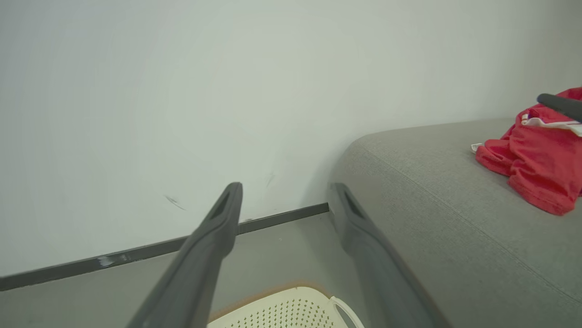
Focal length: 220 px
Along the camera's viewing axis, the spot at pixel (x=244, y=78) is 442mm out.
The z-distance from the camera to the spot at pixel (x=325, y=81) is 511mm.
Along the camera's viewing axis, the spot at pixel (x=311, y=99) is 524mm out.
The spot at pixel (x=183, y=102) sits 422mm from the camera.
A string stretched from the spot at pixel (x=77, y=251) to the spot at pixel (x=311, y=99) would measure 650mm.
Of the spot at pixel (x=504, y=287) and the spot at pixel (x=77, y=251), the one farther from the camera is the spot at pixel (x=77, y=251).
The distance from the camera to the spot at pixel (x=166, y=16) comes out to 345mm.
